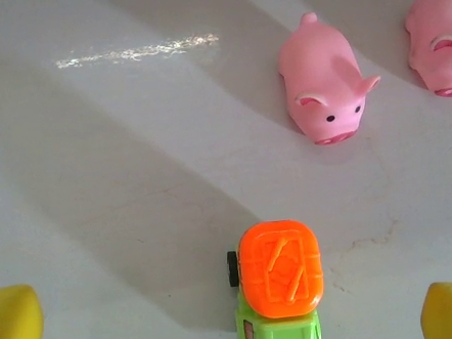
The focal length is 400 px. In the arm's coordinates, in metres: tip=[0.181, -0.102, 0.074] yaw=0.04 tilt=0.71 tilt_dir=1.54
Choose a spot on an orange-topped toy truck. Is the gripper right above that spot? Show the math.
Orange-topped toy truck: at (278, 284)
Where the gripper would land: (221, 287)
Offset right in the image ≈ 0.016 m
Offset up in the image ≈ 0.003 m
Image right, in the arm's axes = (cos(yaw), sin(yaw)) = (cos(0.04), sin(0.04)) = (0.999, 0.040)
Image up, in the arm's axes = (-sin(yaw), cos(yaw)) = (-0.040, 0.999)
Move = offset right × image right + offset up × image up = 0.016 × (0.999, 0.040) + 0.003 × (-0.040, 0.999) = (0.016, 0.004) m
Target = tip + move = (0.181, -0.102) + (0.016, 0.004) = (0.197, -0.098) m
Distance to move = √(0.016² + 0.004²) = 0.016 m
Lined up (within 0.02 m)? 0.016 < 0.02, so yes
